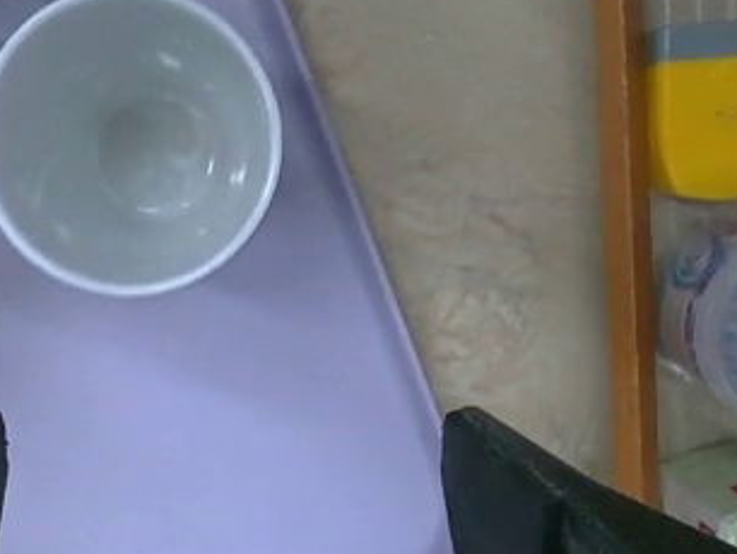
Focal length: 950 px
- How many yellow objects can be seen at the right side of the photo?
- There is one yellow object at the right side.
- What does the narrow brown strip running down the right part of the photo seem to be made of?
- It seems to be made of wood.
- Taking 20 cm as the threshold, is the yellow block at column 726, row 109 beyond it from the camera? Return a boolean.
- true
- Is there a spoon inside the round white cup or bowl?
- No, there is no spoon in it.
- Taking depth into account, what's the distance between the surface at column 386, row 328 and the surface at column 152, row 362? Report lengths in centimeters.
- about 7.6 cm
